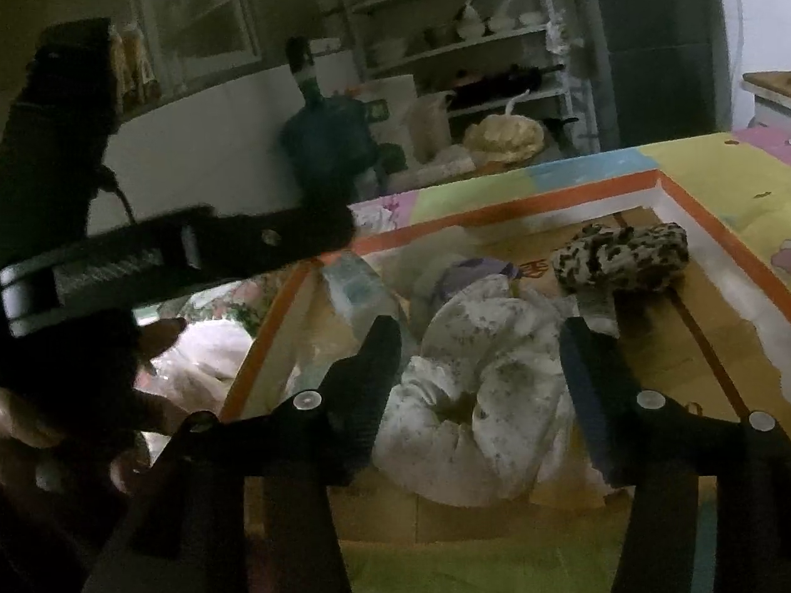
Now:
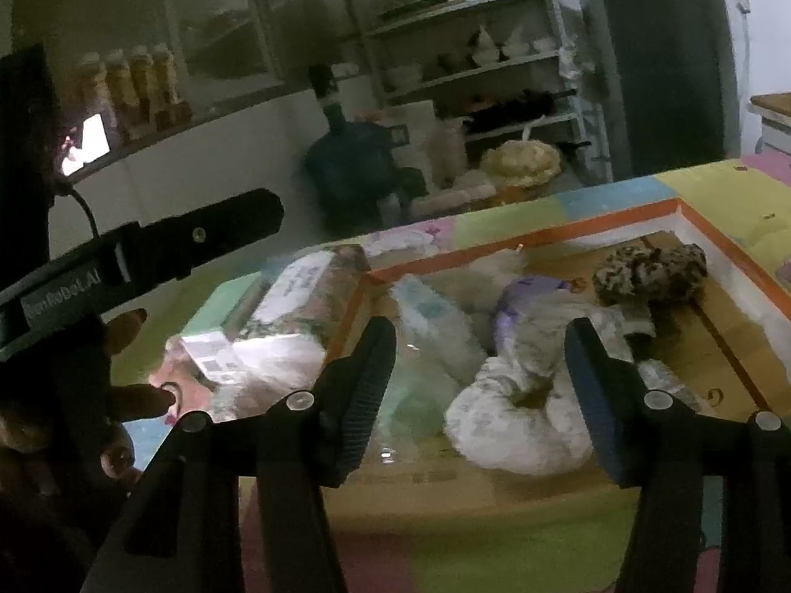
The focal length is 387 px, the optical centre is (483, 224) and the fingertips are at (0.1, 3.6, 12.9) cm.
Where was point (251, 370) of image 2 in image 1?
[179, 359]
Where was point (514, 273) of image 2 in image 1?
[457, 254]
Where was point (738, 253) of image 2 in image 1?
[728, 236]
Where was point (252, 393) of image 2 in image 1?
[176, 385]
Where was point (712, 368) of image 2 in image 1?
[692, 377]
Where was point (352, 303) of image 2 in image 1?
[289, 285]
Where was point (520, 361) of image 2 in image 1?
[445, 363]
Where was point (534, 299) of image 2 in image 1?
[473, 285]
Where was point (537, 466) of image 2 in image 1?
[459, 497]
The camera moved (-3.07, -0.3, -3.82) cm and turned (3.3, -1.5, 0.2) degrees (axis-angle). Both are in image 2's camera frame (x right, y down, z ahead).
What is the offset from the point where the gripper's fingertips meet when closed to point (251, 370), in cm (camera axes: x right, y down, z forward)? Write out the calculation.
Same point in image 1: (179, 359)
Lens distortion: too large to triangulate
Depth ≈ 25.1 cm
Right of the camera ≈ -18.5 cm
Down from the camera ≈ 11.7 cm
Offset = (right, down, depth) − fingertips = (-18.5, 11.7, 25.1) − (0.1, 3.6, 12.9) = (-18.6, 8.1, 12.2) cm
Is that point where the fingertips would close? no
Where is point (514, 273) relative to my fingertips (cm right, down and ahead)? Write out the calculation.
Same point in image 1: (457, 254)
Lens distortion: small
With the camera's turn undone = (457, 254) rotated by (-3.3, 1.5, -0.2) degrees = (467, 277)
Parallax in x = 467 − 514 = -47 px
Pixels from centre = 467 − 483 = -16 px
Depth = (focal length × move right − pixels from centre × move ahead) ÷ parallax = (387 × (-3.07) − (-16) × (-3.82)) ÷ (-47) = (-1188.09 − 61.12) ÷ (-47) = -1249.21 ÷ (-47) = 26.6 cm
Right of the camera = (x − centre x) × depth ÷ focal length = (514 − 483) × 26.6 ÷ 387 = 2.1 cm
Down from the camera = (y − centre y) × depth ÷ focal length = (273 − 224) × 26.6 ÷ 387 = 3.4 cm
Offset = (right, down, depth) − fingertips = (2.1, 3.4, 26.6) − (0.1, 3.6, 12.9) = (2.0, -0.2, 13.7) cm
Is that point where the fingertips would close? no
